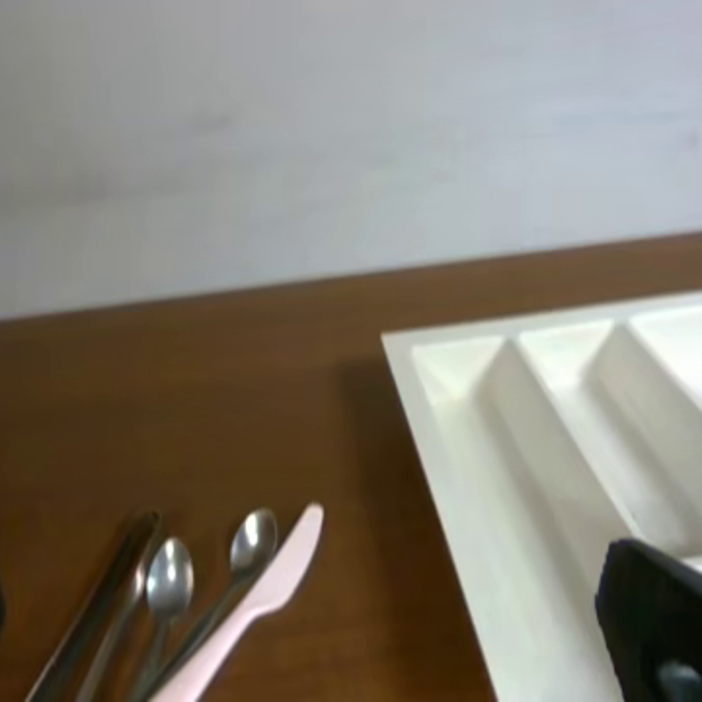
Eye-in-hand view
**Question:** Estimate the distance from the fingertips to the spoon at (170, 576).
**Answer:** Looks like 28.6 cm.

